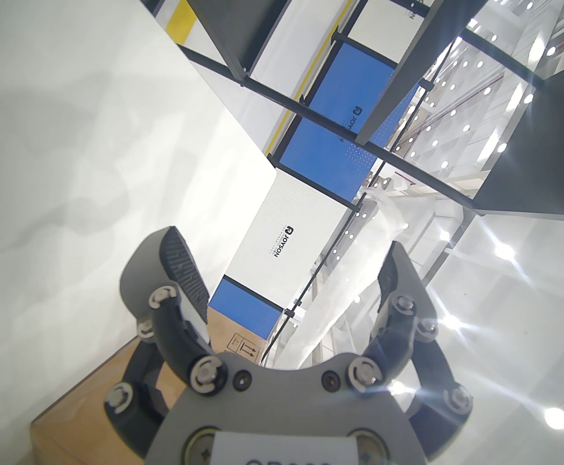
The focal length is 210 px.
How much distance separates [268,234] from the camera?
2.511 metres

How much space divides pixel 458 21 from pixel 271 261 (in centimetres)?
248.9

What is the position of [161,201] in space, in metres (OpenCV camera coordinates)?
(-0.108, -0.027, 0.175)

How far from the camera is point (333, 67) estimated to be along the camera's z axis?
7.154 ft

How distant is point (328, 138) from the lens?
2291 millimetres

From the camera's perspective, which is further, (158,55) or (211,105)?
(211,105)

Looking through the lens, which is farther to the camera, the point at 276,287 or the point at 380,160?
the point at 276,287

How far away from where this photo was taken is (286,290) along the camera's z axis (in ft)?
8.498

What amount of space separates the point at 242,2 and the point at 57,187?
514 mm

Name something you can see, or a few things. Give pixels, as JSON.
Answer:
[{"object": "strip", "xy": [365, 246]}]

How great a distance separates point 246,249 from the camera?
2.569 meters

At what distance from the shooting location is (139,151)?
0.131m

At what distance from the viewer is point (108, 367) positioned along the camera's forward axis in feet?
0.684

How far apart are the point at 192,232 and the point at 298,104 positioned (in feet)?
1.390

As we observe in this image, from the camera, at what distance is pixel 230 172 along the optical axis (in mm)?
270

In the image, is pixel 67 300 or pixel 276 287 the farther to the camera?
pixel 276 287

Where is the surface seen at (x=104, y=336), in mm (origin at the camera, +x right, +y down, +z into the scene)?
(-178, 100, 193)

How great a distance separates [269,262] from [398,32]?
2.801 metres
